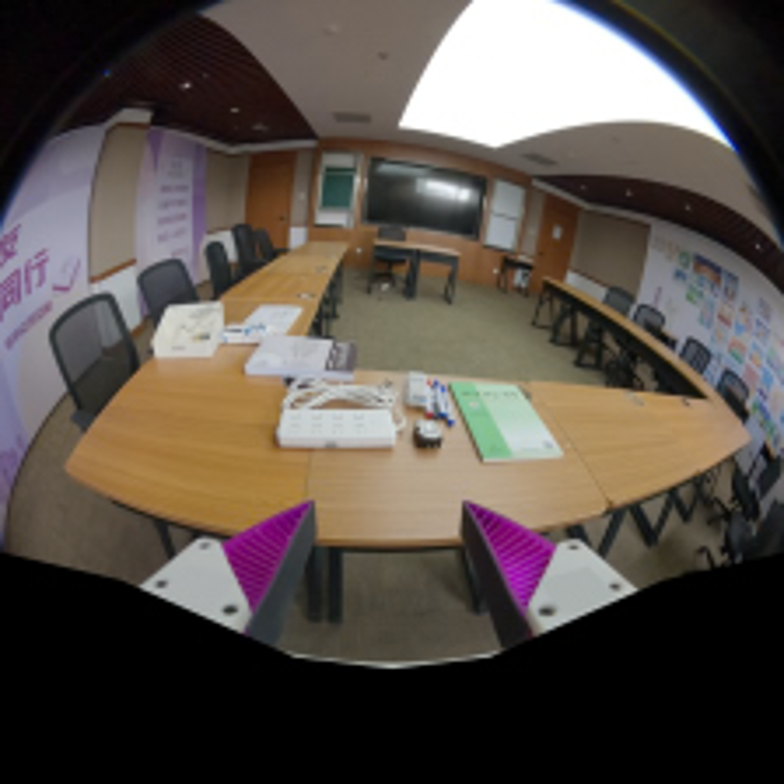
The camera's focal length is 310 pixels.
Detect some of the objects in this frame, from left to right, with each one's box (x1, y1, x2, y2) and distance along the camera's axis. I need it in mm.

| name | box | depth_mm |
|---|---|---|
| black mesh chair | [136, 259, 200, 326] | 1278 |
| white box | [154, 301, 224, 357] | 757 |
| black mesh chair | [206, 242, 234, 301] | 1828 |
| black mesh chair | [231, 224, 266, 276] | 2310 |
| wooden door | [245, 150, 298, 248] | 4355 |
| black mesh chair | [256, 228, 287, 262] | 2966 |
| white power strip | [276, 410, 396, 448] | 544 |
| large black television | [364, 158, 486, 238] | 4773 |
| black mesh chair | [368, 228, 413, 294] | 3881 |
| green book | [452, 382, 564, 462] | 682 |
| whiteboard | [483, 214, 518, 248] | 5285 |
| whiteboard | [490, 182, 525, 220] | 4874 |
| wooden door | [528, 196, 578, 294] | 5302 |
| black mesh chair | [574, 287, 634, 368] | 3437 |
| black mesh chair | [606, 304, 665, 388] | 2596 |

